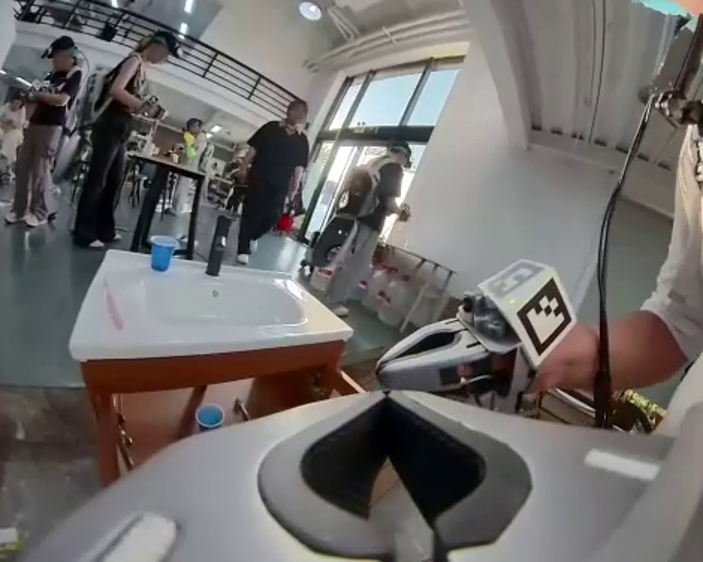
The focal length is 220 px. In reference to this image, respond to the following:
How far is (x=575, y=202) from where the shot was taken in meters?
1.524

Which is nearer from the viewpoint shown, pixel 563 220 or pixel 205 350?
pixel 205 350

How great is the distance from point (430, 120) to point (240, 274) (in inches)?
148.83

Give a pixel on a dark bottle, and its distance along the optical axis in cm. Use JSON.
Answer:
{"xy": [219, 245], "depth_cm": 60.5}

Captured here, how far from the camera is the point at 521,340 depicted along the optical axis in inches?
5.87

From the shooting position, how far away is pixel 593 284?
141.4cm

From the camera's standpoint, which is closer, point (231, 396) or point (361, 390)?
point (361, 390)

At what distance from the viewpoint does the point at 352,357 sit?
1.505 metres

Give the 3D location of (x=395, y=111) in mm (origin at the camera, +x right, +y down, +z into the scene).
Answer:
(714, -3144, 3535)

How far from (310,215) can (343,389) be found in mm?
4464

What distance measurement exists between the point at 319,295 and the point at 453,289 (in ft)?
4.884

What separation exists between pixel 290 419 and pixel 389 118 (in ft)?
15.492

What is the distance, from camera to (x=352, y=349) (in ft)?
5.126

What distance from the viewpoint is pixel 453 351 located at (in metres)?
0.188

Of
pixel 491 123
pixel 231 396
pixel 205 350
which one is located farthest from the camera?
pixel 491 123

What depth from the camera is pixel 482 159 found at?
2202 millimetres

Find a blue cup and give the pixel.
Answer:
(160, 254)

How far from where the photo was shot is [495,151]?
2090mm

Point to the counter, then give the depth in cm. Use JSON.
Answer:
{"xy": [196, 313], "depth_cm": 55.3}

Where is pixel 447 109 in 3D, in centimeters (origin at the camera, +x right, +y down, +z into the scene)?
(126.9, -243.6, 253.2)
